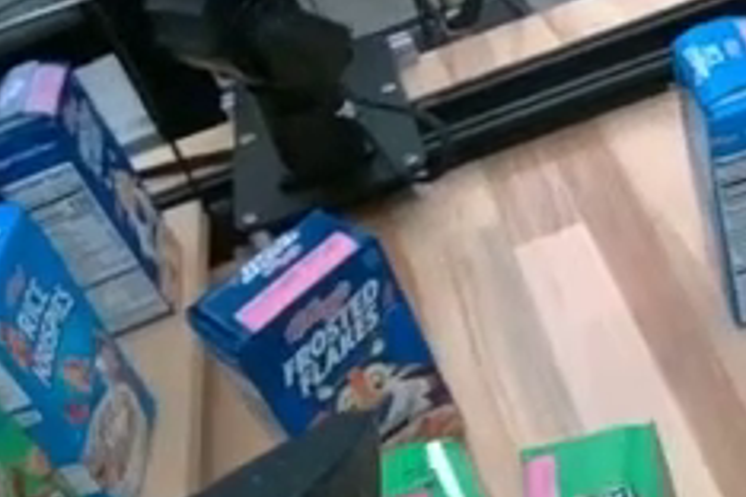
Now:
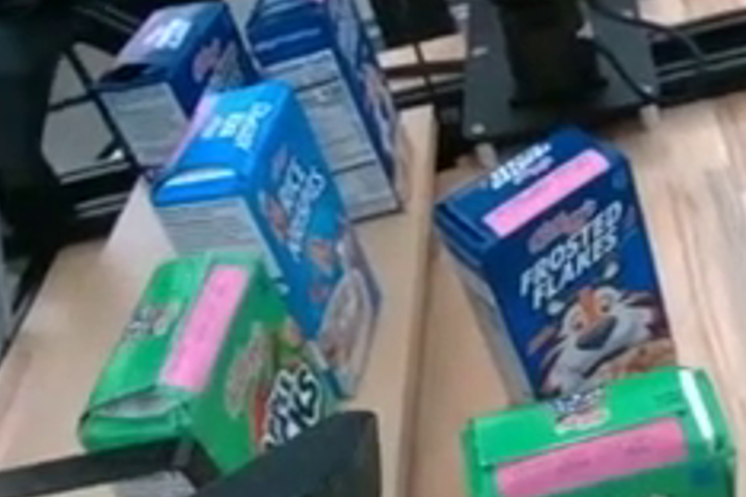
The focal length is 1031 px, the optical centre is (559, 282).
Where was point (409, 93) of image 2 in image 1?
[171, 193]
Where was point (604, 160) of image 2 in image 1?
[352, 242]
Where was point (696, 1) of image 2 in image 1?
[459, 65]
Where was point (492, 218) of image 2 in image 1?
[243, 314]
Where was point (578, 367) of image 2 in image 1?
hidden
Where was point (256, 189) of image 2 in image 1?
out of view
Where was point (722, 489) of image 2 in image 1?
out of view
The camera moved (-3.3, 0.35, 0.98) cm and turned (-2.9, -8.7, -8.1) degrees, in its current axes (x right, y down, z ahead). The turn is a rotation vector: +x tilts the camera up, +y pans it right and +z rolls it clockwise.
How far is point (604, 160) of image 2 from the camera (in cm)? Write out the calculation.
Match in image 1: (352, 242)
Lens distortion: small
With the camera's turn undone = (352, 242) rotated by (2.9, 8.7, 8.1) degrees = (521, 173)
Disparity in x = 521 - 604 = -83 px
Pixels from centre = 521 - 559 = -38 px
Depth = (focal length * move right - pixels from centre * move ahead) / disparity = (1031 * (-3.3) - (-38) * 0.98) / (-83) = (-3402.3 - (-37.24)) / (-83) = -3365.06 / (-83) = 40.5 cm
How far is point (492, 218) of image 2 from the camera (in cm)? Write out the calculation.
Match in image 1: (243, 314)
Lens distortion: small
With the camera's turn undone = (243, 314) rotated by (2.9, 8.7, 8.1) degrees = (410, 229)
Disparity in x = 410 - 492 = -82 px
Pixels from centre = 410 - 559 = -149 px
Depth = (focal length * move right - pixels from centre * move ahead) / disparity = (1031 * (-3.3) - (-149) * 0.98) / (-82) = (-3402.3 - (-146.02)) / (-82) = -3256.28 / (-82) = 39.7 cm
